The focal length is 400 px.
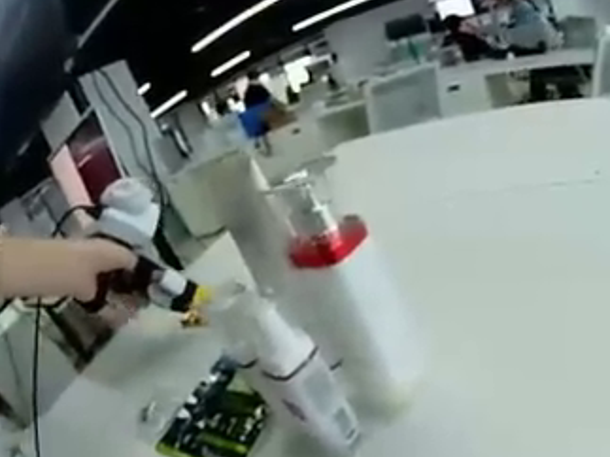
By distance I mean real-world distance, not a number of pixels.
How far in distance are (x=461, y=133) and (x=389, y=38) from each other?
16.231 feet

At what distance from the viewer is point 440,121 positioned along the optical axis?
103.9 centimetres

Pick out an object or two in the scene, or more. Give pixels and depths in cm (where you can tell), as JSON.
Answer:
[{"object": "red band", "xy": [329, 244]}, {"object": "smaller white bottle", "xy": [295, 372], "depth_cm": 19.6}, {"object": "green packet", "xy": [210, 422], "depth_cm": 30.2}]

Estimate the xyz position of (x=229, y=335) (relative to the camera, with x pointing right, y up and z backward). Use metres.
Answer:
(-0.042, -0.058, -0.211)

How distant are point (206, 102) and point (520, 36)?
405.6 cm

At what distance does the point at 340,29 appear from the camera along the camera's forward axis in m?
5.126

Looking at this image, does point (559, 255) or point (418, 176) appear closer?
point (559, 255)

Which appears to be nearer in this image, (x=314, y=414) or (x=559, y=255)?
(x=314, y=414)

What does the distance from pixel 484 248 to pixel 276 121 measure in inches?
111.88

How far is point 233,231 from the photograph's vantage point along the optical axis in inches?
9.85

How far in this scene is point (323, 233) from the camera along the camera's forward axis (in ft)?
0.678

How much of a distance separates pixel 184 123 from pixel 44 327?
436.6 cm

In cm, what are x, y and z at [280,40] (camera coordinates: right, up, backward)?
(-37.6, 269.3, -520.0)

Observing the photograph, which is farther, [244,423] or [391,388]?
[244,423]

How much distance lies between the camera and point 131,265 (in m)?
0.412

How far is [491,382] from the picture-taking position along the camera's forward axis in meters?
0.223

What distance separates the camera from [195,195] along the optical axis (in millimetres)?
3774

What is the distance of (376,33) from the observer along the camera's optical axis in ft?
16.690
